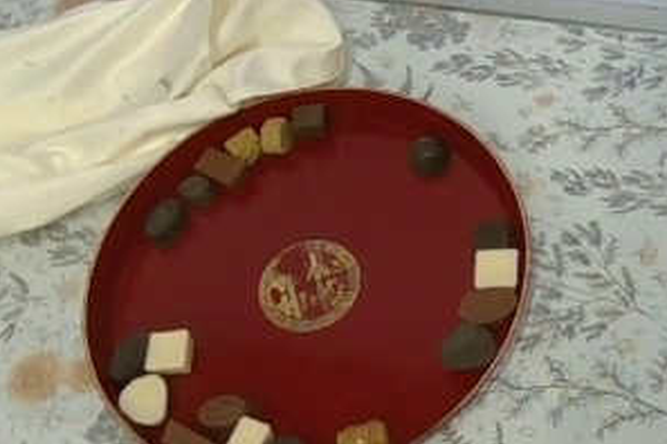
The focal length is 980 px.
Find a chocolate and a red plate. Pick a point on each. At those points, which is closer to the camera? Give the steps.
Chocolate: pixel (472, 344), depth ≈ 59.5 cm
Red plate: pixel (333, 209), depth ≈ 67.8 cm
Comparison: 59.5 < 67.8
Closer: chocolate
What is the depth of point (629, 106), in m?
0.682
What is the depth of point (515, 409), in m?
0.599
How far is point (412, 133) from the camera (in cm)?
68.8
